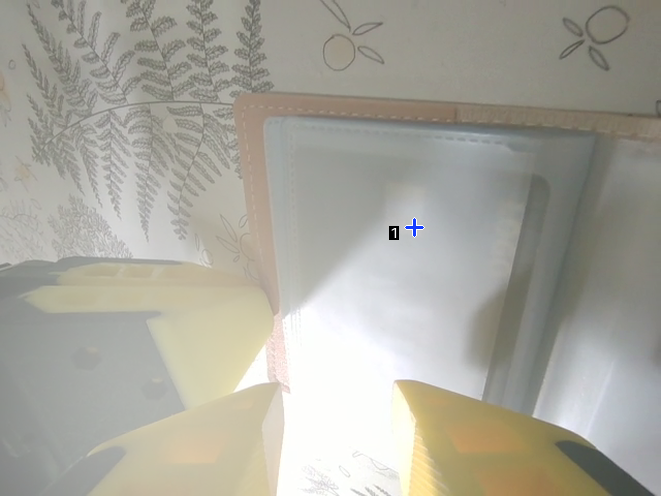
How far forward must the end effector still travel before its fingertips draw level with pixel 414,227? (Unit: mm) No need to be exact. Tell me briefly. Close to 16 millimeters.
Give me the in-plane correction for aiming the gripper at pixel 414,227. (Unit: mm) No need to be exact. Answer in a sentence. That's 17 millimeters right and 37 millimeters up.
